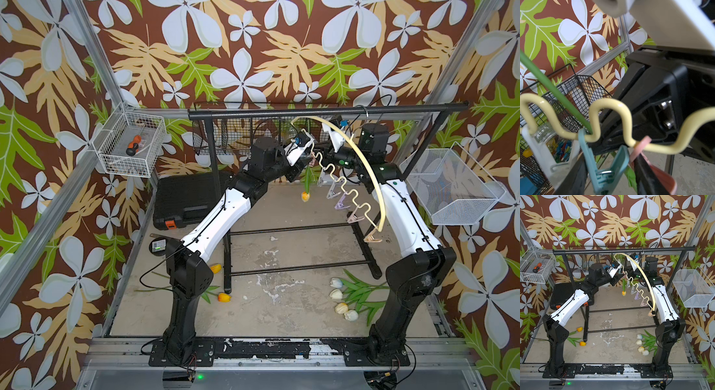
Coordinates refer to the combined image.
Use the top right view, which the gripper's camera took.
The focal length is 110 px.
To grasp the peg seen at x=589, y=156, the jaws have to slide left.
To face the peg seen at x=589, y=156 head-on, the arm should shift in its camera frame up.
